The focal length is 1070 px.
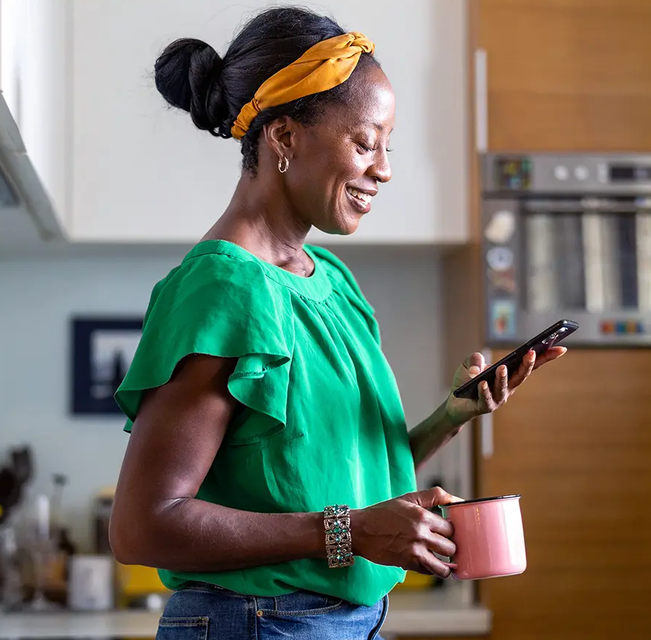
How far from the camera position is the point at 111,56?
2142 mm

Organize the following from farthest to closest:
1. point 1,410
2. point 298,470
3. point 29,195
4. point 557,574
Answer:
point 1,410, point 557,574, point 29,195, point 298,470

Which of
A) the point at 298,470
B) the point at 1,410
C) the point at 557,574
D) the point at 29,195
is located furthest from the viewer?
the point at 1,410

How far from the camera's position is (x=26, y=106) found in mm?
1355

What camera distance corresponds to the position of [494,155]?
83.7 inches

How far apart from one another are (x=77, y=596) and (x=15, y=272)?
761 mm

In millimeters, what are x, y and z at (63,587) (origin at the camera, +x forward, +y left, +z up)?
(2245, 547, -560)

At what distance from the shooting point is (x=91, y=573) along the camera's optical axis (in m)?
2.23

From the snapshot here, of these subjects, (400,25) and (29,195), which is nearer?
(29,195)

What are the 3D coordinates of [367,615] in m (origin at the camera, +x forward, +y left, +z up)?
(1.00, -0.04, -0.28)

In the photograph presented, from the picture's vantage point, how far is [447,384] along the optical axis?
253 cm

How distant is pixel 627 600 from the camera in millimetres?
2077

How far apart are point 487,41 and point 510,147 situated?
0.21 meters

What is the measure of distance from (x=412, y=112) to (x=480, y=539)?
1.40 metres

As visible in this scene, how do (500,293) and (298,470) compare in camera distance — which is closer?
(298,470)

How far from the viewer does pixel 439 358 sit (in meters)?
2.53

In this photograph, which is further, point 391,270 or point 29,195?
point 391,270

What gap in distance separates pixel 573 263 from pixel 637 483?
450mm

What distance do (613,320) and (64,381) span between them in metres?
1.24

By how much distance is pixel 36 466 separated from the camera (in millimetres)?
2461

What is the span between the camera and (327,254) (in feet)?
4.00

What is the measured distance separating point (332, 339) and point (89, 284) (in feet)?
5.15

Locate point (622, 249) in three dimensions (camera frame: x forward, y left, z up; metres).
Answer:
(2.15, -0.60, 0.14)
